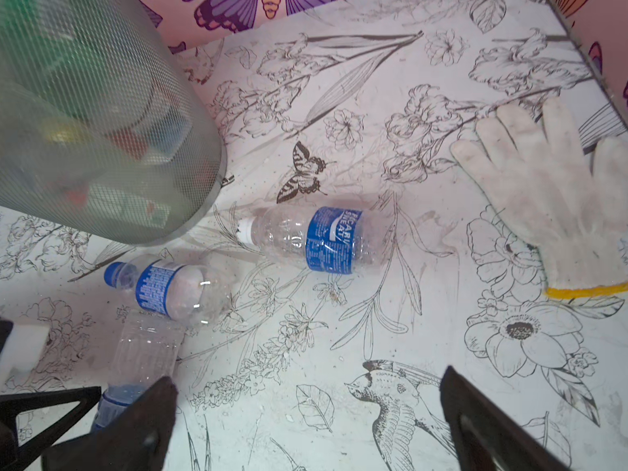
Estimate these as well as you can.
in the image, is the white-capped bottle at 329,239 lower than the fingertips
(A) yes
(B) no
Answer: (B) no
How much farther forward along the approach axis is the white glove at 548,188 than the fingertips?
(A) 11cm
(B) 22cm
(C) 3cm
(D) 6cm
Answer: (B) 22cm
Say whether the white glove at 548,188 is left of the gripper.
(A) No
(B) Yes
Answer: (A) No
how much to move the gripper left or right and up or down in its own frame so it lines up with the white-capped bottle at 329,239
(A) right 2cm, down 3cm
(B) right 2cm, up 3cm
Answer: (A) right 2cm, down 3cm
